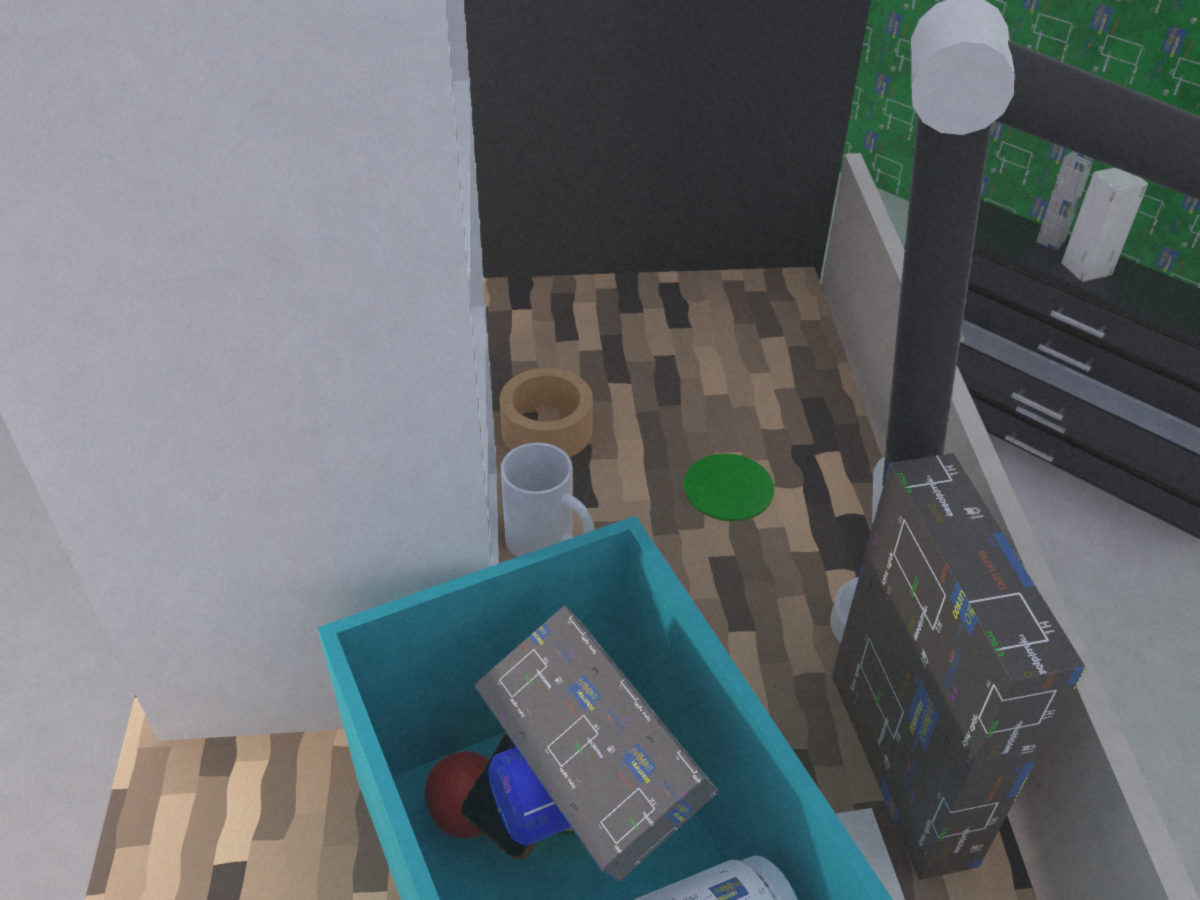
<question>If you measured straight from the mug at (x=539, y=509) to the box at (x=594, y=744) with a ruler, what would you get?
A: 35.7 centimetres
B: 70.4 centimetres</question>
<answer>A</answer>
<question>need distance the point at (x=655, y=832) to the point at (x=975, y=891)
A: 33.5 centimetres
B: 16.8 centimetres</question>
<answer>A</answer>
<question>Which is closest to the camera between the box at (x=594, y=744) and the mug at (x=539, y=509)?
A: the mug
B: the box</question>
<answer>B</answer>
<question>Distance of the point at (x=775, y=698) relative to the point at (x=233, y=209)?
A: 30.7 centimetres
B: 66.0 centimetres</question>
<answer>B</answer>
